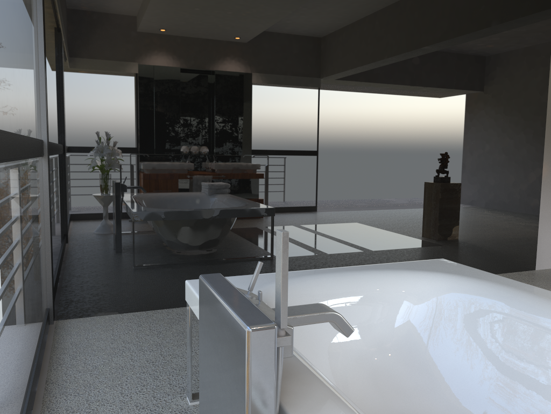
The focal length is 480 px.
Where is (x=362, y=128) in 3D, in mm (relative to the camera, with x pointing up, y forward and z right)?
(550, 3544, 649)

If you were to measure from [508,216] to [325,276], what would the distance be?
279 cm

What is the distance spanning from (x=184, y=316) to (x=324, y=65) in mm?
1955

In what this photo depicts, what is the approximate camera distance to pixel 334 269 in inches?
85.5

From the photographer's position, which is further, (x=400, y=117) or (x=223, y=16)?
(x=400, y=117)

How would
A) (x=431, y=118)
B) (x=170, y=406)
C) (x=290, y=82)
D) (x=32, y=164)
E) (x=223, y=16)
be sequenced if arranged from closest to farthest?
(x=170, y=406) → (x=223, y=16) → (x=290, y=82) → (x=32, y=164) → (x=431, y=118)

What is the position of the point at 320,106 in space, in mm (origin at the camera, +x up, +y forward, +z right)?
(681, 3398, 320)

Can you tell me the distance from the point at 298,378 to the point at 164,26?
8.15 ft

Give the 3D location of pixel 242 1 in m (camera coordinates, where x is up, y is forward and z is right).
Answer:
(1.31, 3.12, -0.21)

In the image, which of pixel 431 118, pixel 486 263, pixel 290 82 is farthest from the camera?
pixel 486 263

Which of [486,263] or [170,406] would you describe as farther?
[486,263]

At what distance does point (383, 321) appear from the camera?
2.07 metres

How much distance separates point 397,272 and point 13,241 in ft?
7.68

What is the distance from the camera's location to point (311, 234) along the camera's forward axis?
3474mm

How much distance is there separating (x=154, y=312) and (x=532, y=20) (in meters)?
3.85

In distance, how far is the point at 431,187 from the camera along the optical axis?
12.6 ft

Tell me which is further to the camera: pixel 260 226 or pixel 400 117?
pixel 400 117

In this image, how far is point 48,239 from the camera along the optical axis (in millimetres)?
2773

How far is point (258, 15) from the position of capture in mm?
3165

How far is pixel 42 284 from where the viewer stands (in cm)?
373

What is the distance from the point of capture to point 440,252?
3.93 meters

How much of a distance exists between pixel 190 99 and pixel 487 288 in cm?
205

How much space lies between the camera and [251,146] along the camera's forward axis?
3.24 meters
